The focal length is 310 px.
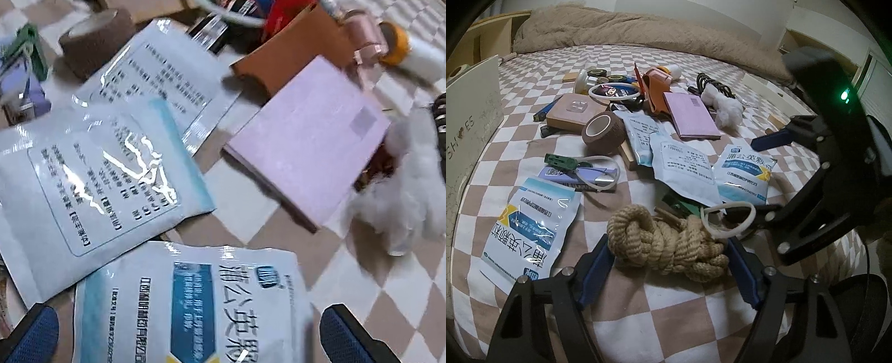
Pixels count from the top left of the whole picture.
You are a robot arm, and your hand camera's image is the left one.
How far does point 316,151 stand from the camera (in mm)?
163

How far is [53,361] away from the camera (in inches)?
3.70

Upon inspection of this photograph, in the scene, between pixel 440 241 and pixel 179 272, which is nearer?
pixel 179 272

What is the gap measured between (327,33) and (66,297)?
0.216 metres

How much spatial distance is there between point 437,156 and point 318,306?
108mm

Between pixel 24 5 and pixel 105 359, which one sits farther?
pixel 24 5

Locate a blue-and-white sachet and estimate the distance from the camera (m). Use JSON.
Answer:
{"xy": [187, 323], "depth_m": 0.096}

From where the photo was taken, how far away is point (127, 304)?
0.099 m

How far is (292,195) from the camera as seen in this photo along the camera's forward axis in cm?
15.3

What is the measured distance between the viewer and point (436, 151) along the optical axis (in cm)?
14.8

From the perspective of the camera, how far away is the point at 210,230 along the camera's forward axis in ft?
0.463

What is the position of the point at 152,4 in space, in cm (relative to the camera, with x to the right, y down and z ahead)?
(-4.4, -12.2, 18.3)

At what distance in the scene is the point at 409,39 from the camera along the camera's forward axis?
0.766ft

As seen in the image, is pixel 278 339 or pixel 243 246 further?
pixel 243 246

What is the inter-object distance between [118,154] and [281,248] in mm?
87

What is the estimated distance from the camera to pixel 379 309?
0.145 m

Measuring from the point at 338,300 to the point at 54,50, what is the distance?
22.0 centimetres

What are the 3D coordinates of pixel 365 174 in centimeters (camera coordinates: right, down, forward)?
(8.3, -0.6, 16.8)
